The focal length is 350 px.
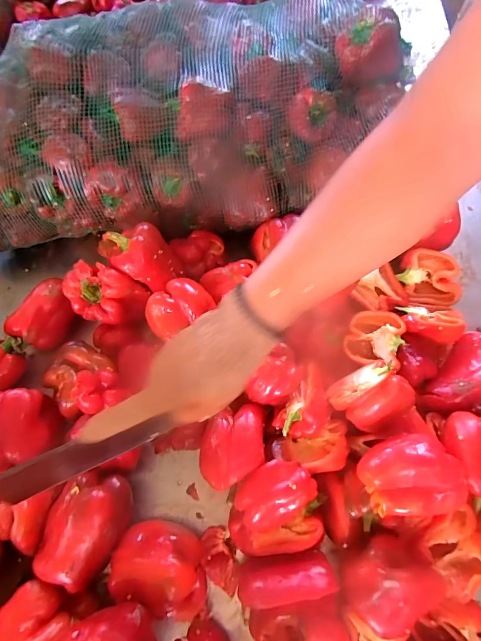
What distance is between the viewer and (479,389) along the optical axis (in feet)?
1.63

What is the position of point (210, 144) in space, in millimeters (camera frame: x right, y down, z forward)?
(-47, -276, 549)

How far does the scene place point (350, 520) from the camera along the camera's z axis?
436mm

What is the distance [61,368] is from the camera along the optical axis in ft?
1.64

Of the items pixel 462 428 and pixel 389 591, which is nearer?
pixel 389 591

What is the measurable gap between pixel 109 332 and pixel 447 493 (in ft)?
1.62

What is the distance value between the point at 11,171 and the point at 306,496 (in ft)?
1.99

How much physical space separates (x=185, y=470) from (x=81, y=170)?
19.00 inches

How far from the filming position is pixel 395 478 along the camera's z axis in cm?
38.9

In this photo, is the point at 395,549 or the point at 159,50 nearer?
the point at 395,549

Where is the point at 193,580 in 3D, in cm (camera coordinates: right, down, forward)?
(-5.5, 30.3, 40.7)

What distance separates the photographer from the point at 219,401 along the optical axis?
0.29m

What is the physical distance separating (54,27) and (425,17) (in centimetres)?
104.6

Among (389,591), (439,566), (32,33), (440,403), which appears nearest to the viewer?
(389,591)

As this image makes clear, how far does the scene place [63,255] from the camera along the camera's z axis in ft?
2.19

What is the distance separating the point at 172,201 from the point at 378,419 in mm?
461

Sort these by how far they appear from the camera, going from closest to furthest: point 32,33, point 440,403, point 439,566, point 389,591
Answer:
point 389,591 < point 439,566 < point 440,403 < point 32,33

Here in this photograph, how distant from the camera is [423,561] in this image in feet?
1.34

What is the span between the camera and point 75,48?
566 mm

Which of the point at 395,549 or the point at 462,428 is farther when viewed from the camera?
the point at 462,428

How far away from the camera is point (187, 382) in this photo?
0.28 meters

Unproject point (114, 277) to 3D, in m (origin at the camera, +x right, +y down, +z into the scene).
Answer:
(-0.184, -0.063, 0.512)

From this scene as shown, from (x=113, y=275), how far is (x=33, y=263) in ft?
0.85
